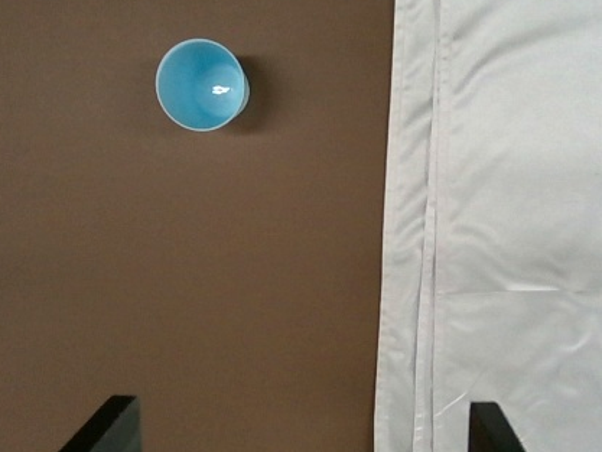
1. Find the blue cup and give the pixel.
column 202, row 84
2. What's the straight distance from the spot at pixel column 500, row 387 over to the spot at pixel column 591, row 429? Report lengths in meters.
0.114
